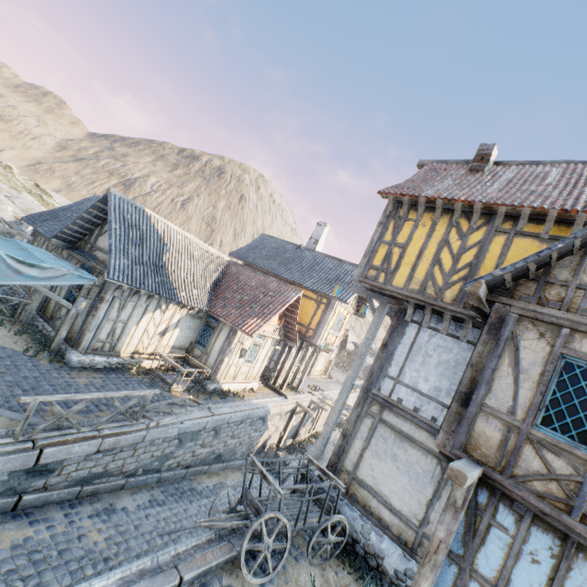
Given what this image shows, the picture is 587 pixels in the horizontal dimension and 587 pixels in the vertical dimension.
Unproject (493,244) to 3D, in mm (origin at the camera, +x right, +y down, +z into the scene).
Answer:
(5292, -1296, 7750)

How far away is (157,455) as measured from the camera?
974 cm

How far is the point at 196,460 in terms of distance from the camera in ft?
38.7

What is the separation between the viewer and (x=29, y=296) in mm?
14016

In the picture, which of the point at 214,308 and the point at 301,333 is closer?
the point at 214,308

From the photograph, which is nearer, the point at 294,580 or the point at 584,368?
the point at 584,368

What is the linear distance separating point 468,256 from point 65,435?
11.1m

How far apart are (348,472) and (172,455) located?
6222 mm

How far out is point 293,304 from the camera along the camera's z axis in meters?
16.3

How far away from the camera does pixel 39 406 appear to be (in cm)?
775

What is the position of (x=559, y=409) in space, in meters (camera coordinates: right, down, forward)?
(4.31, 1.89, 4.77)

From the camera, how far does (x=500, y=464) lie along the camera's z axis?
4.96 m

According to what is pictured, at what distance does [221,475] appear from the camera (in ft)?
43.0

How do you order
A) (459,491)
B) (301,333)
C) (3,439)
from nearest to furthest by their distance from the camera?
(459,491) → (3,439) → (301,333)

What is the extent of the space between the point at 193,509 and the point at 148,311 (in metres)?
7.59

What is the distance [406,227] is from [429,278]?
188 centimetres

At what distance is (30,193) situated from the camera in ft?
91.4

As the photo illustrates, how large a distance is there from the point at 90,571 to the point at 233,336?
9.14m

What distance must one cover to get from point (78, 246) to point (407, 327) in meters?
14.1

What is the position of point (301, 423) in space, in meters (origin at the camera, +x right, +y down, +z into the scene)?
(0.55, 9.15, 20.69)

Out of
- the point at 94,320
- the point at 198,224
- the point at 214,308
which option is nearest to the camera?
the point at 94,320

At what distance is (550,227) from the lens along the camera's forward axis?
279 inches

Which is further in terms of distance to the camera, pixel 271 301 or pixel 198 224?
pixel 198 224
